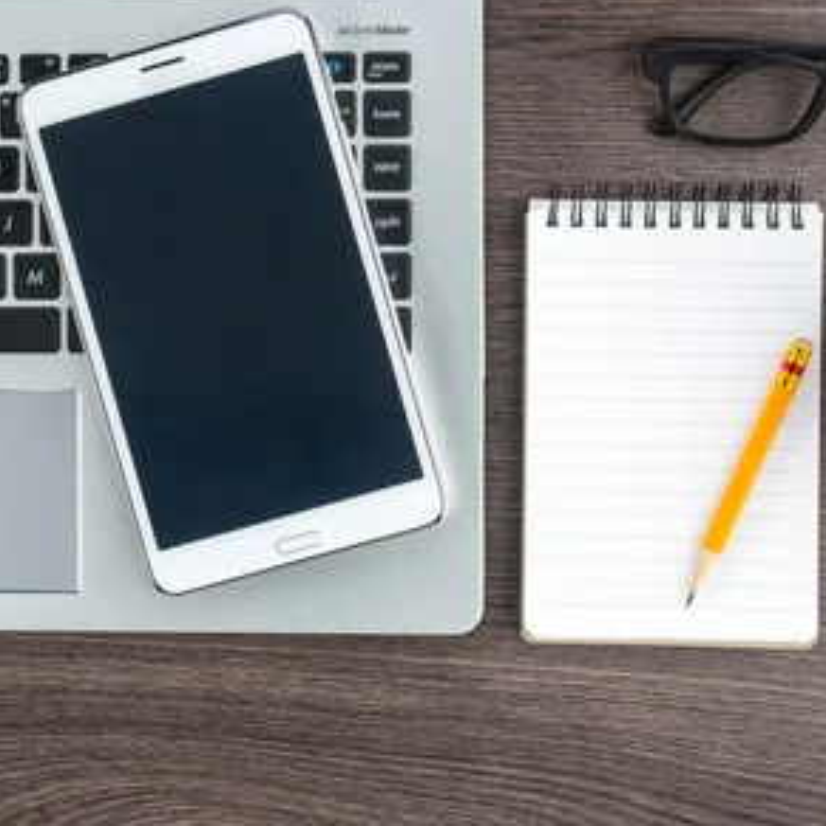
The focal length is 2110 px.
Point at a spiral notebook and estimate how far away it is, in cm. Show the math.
Pixel: (671, 413)
Edges: (665, 640), (671, 191)
Apparent size = √((671 − 665)² + (640 − 191)²) = 449 px
Actual size ≈ 16.5 cm
Distance from the camera = focal length × actual size ÷ apparent size = 2110 × 16.5 ÷ 449 = 77.5 cm
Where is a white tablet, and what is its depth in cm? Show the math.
Pixel: (234, 305)
Edges: (160, 49), (302, 554)
Apparent size = √((302 − 160)² + (554 − 49)²) = 525 px
Actual size ≈ 18.8 cm
Distance from the camera = focal length × actual size ÷ apparent size = 2110 × 18.8 ÷ 525 = 75.6 cm
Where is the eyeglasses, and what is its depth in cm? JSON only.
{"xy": [821, 72], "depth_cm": 77.1}
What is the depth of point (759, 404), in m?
0.777
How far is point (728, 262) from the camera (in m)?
0.777
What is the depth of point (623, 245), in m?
0.777
